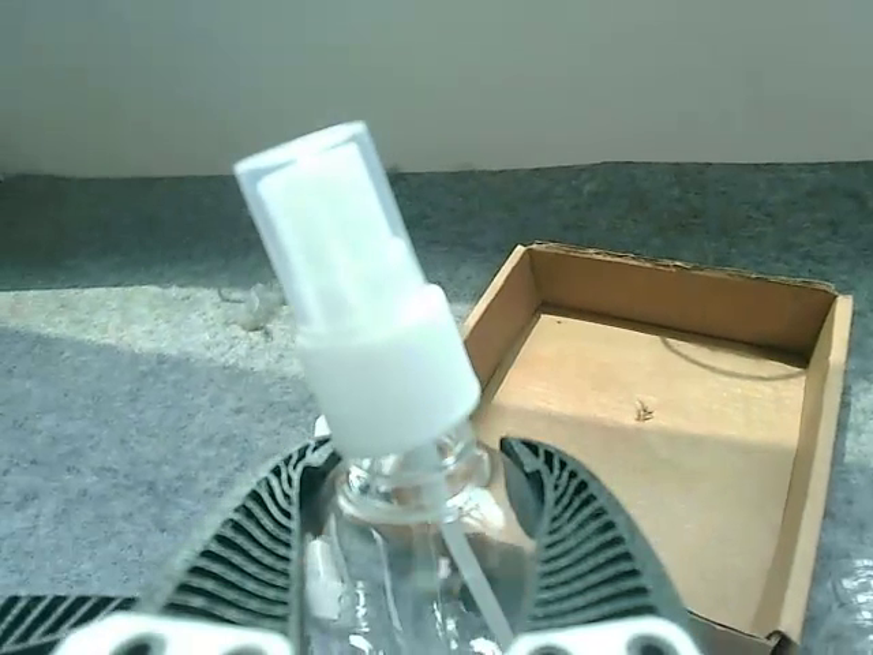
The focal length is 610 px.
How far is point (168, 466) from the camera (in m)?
0.326
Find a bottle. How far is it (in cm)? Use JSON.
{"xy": [419, 546], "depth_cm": 9.8}
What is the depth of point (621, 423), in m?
0.285
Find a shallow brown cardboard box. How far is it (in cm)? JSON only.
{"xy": [686, 381], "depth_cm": 29.4}
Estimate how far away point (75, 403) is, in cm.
37.6
